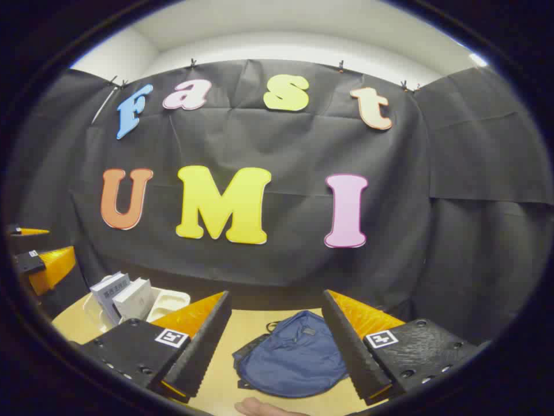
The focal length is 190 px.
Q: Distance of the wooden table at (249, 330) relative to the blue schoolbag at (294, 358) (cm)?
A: 24.4
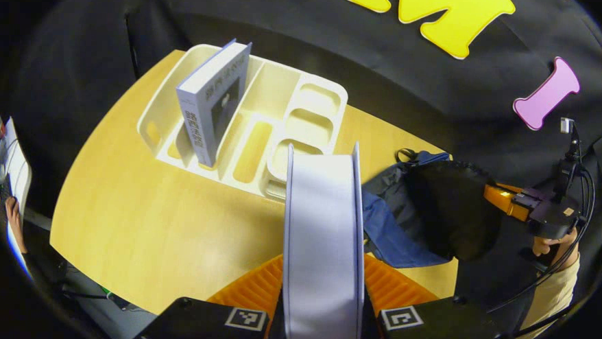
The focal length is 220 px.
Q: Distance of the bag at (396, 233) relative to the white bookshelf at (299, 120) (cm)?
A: 37.2
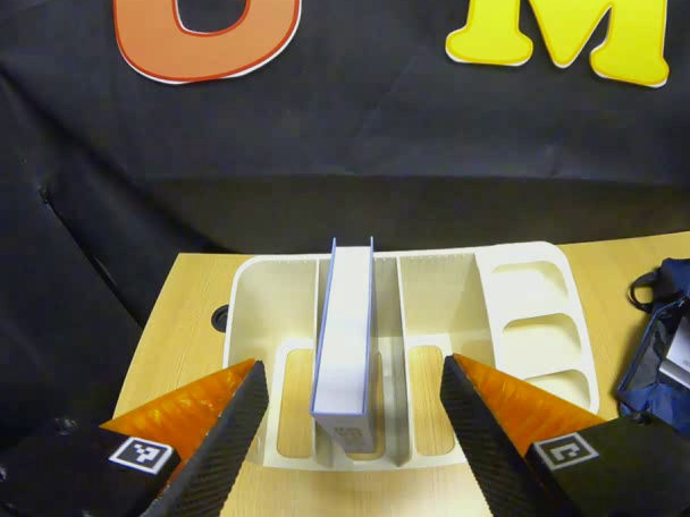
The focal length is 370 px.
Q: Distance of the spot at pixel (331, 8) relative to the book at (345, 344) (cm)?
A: 34.8
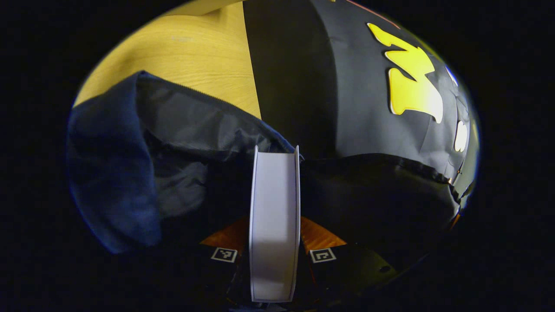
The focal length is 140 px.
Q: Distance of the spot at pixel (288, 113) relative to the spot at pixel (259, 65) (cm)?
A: 15.0
